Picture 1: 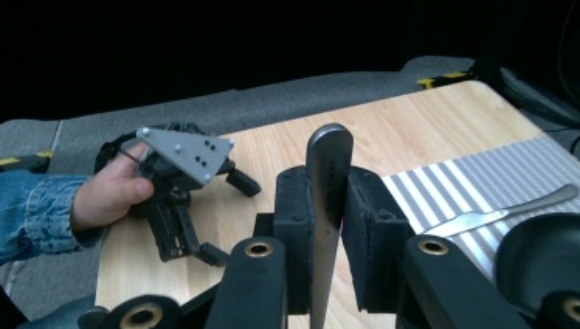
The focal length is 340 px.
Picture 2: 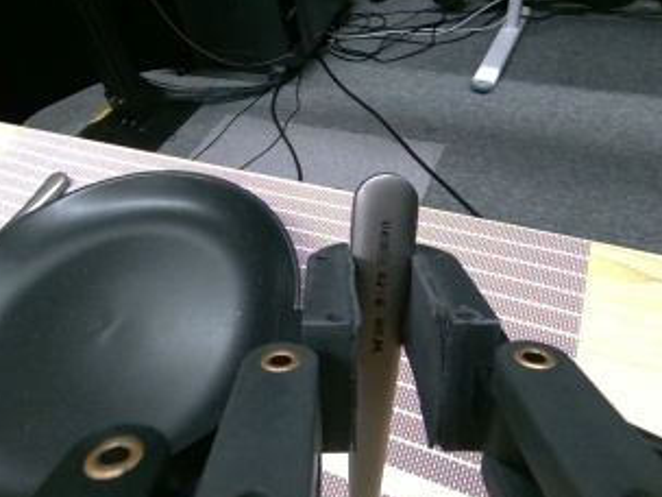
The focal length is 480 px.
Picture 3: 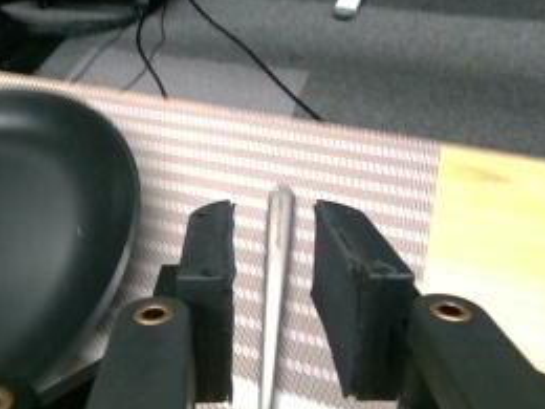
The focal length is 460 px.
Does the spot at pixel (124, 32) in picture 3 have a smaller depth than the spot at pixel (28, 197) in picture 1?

No.

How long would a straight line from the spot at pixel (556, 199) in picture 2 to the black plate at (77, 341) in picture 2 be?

109.3 cm.

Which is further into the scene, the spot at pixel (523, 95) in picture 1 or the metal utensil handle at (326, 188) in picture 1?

The spot at pixel (523, 95) in picture 1.

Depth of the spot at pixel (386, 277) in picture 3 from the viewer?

7.4 cm.

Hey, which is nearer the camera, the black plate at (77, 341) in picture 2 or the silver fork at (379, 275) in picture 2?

The silver fork.

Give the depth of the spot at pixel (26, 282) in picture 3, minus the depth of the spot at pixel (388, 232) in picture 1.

13.2 cm.

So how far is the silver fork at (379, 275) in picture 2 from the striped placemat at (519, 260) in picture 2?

18.6 cm.

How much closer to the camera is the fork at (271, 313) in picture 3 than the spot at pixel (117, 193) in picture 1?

11.5 cm.

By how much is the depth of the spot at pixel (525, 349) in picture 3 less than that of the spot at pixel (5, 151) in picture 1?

135.3 cm.

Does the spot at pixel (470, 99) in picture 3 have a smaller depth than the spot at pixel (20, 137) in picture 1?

Yes.

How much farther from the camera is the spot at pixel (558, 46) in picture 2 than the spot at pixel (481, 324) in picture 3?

143.5 cm.

